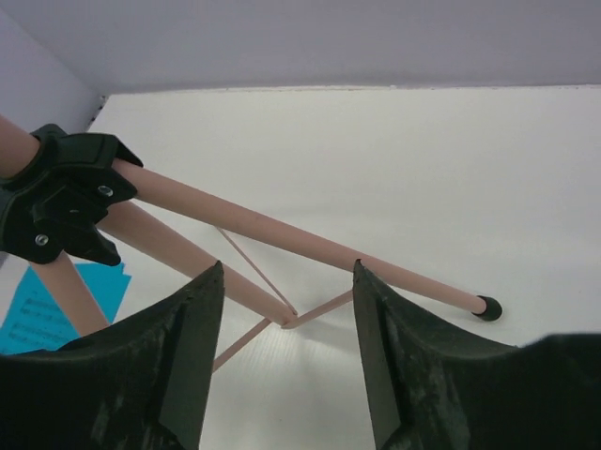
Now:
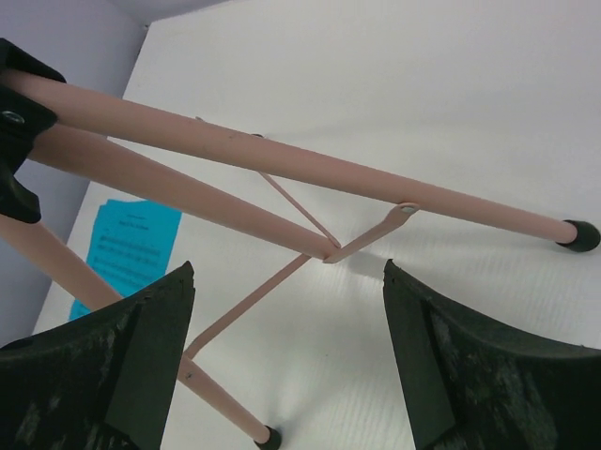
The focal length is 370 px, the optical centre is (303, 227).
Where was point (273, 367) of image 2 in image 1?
[224, 435]
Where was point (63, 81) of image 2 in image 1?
[141, 166]
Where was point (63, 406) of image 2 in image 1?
on the gripper
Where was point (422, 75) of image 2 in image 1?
[365, 174]
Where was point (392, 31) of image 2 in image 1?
[341, 137]
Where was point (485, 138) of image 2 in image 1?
[415, 228]
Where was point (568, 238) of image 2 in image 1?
[480, 309]
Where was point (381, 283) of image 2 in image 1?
[332, 348]
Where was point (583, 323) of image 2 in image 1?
hidden
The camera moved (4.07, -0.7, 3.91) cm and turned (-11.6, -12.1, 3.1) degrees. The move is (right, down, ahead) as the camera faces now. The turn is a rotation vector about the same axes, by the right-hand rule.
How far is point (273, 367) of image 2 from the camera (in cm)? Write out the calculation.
Same point in image 1: (224, 435)
Lens distortion: small
Without the rotation = (224, 435) rotated by (11.6, 12.1, -3.1) degrees = (315, 344)
Parallax in x = 315 − 273 = 42 px
Pixels from centre = 315 − 303 = 12 px
Depth = (focal length × move right − pixels from centre × move ahead) / parallax = (370 × 4.07 − 12 × 3.91) / 42 = (1505.9 − 46.92) / 42 = 1458.98 / 42 = 34.7 cm
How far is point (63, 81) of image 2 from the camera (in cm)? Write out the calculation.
Same point in image 1: (141, 166)
Lens distortion: small
Without the rotation = (141, 166) rotated by (11.6, 12.1, -3.1) degrees = (217, 99)
Parallax in x = 217 − 63 = 154 px
Pixels from centre = 217 − 303 = -86 px
Depth = (focal length × move right − pixels from centre × move ahead) / parallax = (370 × 4.07 − (-86) × 3.91) / 154 = (1505.9 − (-336.26)) / 154 = 1842.16 / 154 = 12.0 cm
